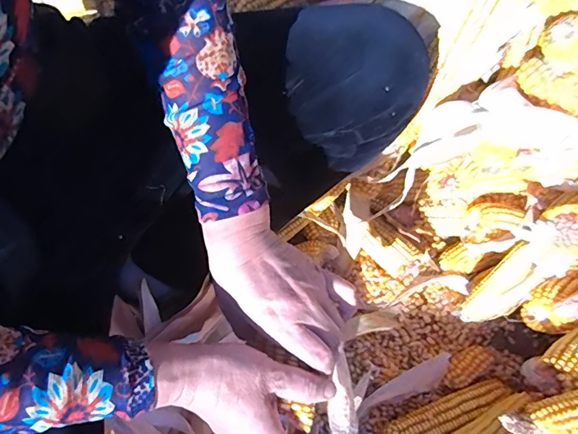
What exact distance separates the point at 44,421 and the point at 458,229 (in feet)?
1.766

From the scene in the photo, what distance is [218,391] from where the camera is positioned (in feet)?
0.996

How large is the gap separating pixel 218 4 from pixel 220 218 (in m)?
0.160

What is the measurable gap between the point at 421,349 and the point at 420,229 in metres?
0.167

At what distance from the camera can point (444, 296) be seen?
66.8 centimetres

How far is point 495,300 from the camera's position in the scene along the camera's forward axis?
56.8 centimetres

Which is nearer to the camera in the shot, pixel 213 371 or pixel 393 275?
pixel 213 371

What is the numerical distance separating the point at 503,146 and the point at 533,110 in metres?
0.043

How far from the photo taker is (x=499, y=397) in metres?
0.580

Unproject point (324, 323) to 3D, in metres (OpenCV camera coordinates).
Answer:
(0.027, 0.086, 0.361)

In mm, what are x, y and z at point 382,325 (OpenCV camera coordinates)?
(128, 154, 640)

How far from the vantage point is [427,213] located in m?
0.659

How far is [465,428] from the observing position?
0.537 m

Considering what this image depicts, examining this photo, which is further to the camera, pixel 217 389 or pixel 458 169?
pixel 458 169

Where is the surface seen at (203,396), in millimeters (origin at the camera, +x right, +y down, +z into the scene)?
(-61, 126, 302)

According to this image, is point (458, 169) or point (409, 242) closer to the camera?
point (458, 169)

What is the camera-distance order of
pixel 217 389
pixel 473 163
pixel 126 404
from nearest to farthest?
pixel 126 404 → pixel 217 389 → pixel 473 163

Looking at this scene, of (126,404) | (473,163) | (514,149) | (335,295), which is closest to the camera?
(126,404)

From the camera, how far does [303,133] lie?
442mm

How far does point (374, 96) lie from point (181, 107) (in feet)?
0.648

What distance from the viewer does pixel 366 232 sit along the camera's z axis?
67.6cm

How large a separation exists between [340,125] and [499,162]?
20.8 centimetres

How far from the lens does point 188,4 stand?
0.324 m
